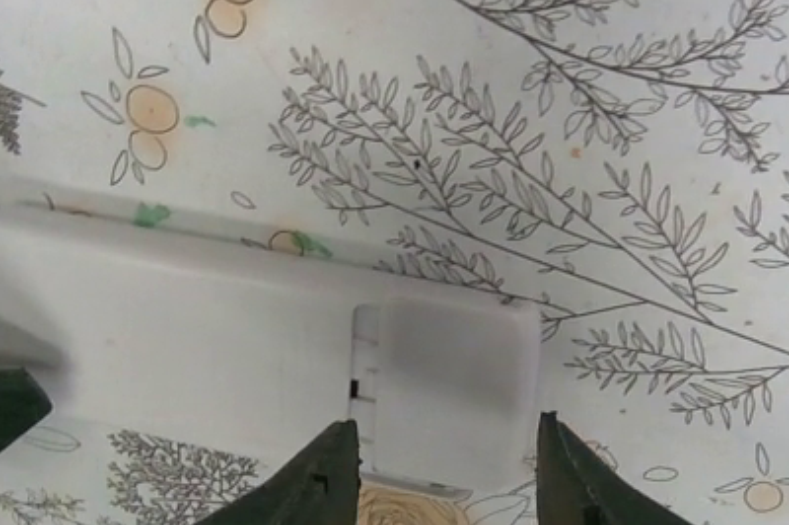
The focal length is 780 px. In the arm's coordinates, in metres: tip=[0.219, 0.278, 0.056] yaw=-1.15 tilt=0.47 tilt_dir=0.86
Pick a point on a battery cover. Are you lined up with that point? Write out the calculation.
Battery cover: at (446, 370)
Spot straight below the gripper: (477, 367)
Error right in the picture ≈ -0.007 m
Error up in the picture ≈ -0.001 m
Picture right, in the arm's axes = (cos(yaw), sin(yaw)) = (cos(-1.15), sin(-1.15)) = (0.408, -0.913)
Picture up, in the arm's axes = (-sin(yaw), cos(yaw)) = (0.913, 0.408)
Move = error right × picture right + error up × picture up = -0.007 × (0.408, -0.913) + (-0.001) × (0.913, 0.408) = (-0.004, 0.006) m
Goal = tip + move = (0.219, 0.278) + (-0.004, 0.006) = (0.215, 0.284) m
Length of the move = √((-0.004)² + 0.006²) = 0.007 m
Lined up (within 0.02 m)? 0.007 < 0.02, so yes
